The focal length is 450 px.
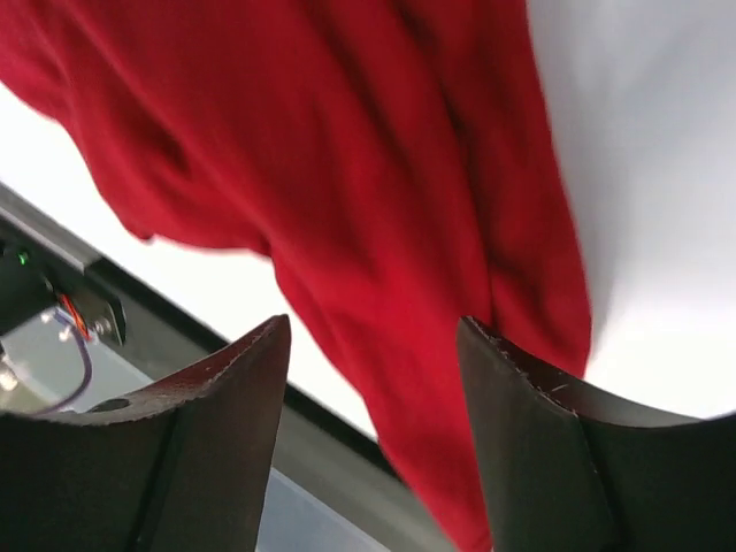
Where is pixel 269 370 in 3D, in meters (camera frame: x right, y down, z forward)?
(-0.030, 0.026, 0.125)

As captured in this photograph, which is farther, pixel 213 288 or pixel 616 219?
pixel 213 288

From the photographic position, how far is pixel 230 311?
332mm

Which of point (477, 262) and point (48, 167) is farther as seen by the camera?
point (48, 167)

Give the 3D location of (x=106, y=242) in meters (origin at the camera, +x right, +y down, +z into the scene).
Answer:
(-0.219, -0.032, 0.357)

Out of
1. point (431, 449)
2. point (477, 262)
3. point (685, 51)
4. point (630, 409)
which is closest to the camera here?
point (630, 409)

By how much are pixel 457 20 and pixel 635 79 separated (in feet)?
0.195

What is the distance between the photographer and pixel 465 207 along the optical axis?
0.586 feet

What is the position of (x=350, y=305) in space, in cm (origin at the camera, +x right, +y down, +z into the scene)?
(-1.3, 1.2, 22.3)

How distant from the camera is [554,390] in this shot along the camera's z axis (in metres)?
0.084

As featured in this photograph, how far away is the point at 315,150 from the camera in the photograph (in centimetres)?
18.7

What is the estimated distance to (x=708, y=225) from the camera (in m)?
0.148

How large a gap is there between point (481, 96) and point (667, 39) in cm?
5.6

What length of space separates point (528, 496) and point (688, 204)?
11.7 cm

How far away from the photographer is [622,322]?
18.2 cm

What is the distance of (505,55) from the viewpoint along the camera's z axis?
0.147m

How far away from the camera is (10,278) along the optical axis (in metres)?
0.396

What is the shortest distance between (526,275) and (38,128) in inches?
13.97

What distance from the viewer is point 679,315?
0.169 m

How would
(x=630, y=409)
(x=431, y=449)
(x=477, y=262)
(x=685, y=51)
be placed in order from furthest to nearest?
(x=431, y=449) > (x=477, y=262) > (x=685, y=51) > (x=630, y=409)

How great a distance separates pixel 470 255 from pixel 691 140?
0.084 meters

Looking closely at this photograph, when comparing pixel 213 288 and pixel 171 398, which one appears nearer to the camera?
pixel 171 398

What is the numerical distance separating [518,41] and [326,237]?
4.27 inches
